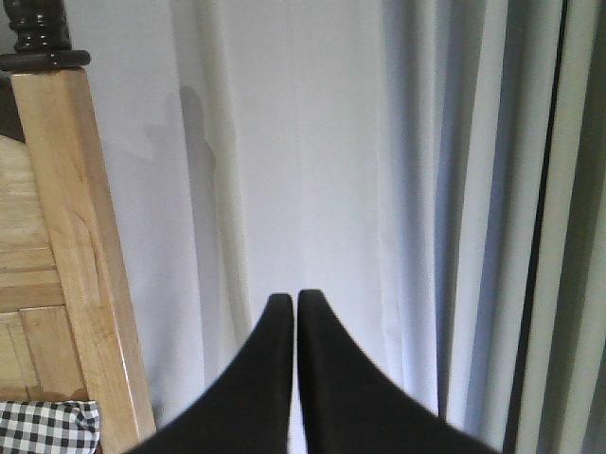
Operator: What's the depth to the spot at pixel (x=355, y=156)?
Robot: 68.5 centimetres
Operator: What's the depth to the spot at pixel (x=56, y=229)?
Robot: 57.3 centimetres
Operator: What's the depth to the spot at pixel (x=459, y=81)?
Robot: 74.6 centimetres
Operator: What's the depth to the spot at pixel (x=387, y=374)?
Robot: 74.6 centimetres
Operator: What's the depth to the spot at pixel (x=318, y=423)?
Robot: 7.3 centimetres
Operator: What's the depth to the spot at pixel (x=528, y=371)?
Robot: 86.7 centimetres
